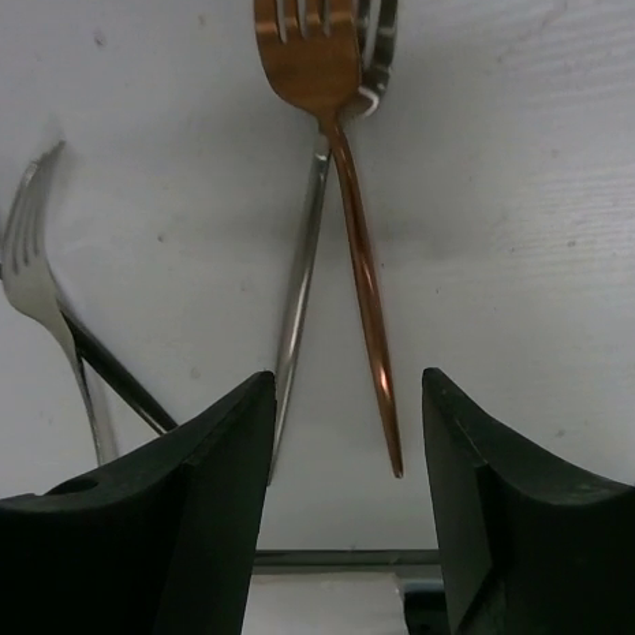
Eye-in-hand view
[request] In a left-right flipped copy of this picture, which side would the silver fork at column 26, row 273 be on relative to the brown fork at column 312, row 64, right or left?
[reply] right
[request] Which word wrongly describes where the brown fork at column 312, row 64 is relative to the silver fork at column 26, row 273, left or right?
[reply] left
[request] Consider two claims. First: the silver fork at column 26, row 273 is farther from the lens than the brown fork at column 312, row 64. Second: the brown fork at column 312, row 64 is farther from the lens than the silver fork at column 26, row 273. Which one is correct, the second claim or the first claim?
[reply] the first claim
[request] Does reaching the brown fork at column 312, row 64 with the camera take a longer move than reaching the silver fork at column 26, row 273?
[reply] no
